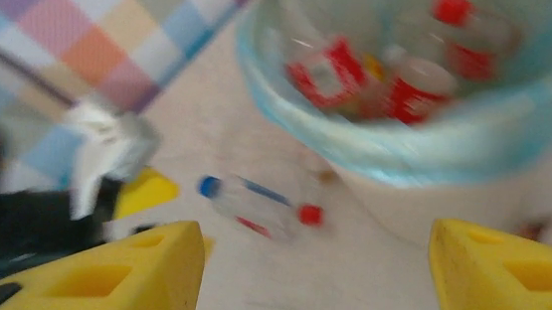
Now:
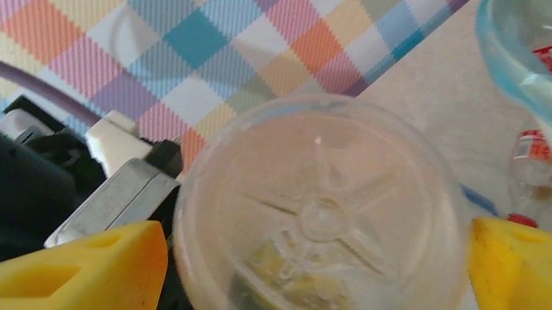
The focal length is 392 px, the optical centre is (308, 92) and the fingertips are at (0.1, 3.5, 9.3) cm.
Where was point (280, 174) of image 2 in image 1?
out of view
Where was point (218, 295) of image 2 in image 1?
out of view
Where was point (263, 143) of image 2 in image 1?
out of view
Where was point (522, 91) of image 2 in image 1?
[277, 116]
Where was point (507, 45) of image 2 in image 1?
[264, 71]
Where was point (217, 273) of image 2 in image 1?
out of view
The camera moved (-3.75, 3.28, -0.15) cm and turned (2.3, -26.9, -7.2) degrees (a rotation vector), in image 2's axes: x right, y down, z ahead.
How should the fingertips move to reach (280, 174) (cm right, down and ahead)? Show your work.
In image 1: out of view, so can't triangulate
Depth by eye ≈ 9.8 cm
Right of the camera = (x − centre x) × depth / focal length = (280 − 308) × 9.8 / 392 = -0.7 cm
Down from the camera = (y − centre y) × depth / focal length = (174 − 92) × 9.8 / 392 = 2.1 cm
Offset = (right, down, depth) − fingertips = (-0.7, 2.1, 9.8) − (0.1, 3.5, 9.3) = (-0.8, -1.4, 0.5) cm
Is that point where the fingertips would close? maybe
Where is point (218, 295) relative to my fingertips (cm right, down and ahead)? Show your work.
In image 1: out of view, so can't triangulate
Depth by eye ≈ 8.3 cm
Right of the camera = (x − centre x) × depth / focal length = (218 − 308) × 8.3 / 392 = -1.9 cm
Down from the camera = (y − centre y) × depth / focal length = (295 − 92) × 8.3 / 392 = 4.3 cm
Offset = (right, down, depth) − fingertips = (-1.9, 4.3, 8.3) − (0.1, 3.5, 9.3) = (-2.0, 0.8, -1.0) cm
Is that point where the fingertips would close? maybe
